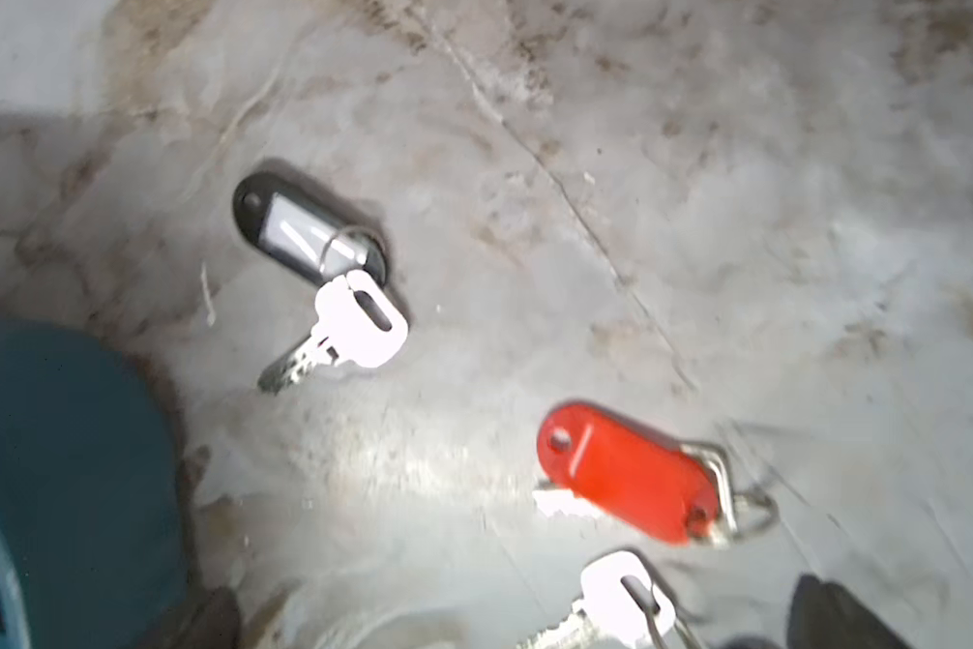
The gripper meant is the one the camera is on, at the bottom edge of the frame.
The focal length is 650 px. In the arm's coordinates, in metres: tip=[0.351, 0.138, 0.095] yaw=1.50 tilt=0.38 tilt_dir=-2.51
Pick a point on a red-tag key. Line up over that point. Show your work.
Red-tag key: at (630, 471)
Going straight down, the gripper lands at: (599, 398)
Offset right in the image: about 0.009 m
Offset up in the image: about -0.016 m
Image right, in the arm's axes = (cos(yaw), sin(yaw)) = (cos(1.50), sin(1.50)) = (0.071, 0.997)
Image up, in the arm's axes = (-sin(yaw), cos(yaw)) = (-0.997, 0.071)
Move = offset right * image right + offset up * image up = 0.009 * (0.071, 0.997) + (-0.016) * (-0.997, 0.071) = (0.017, 0.008) m
Goal = tip + move = (0.351, 0.138) + (0.017, 0.008) = (0.368, 0.146) m
Distance to move = sqrt(0.017^2 + 0.008^2) = 0.019 m
Already lined up (within 0.02 m)? 0.019 < 0.02, so yes
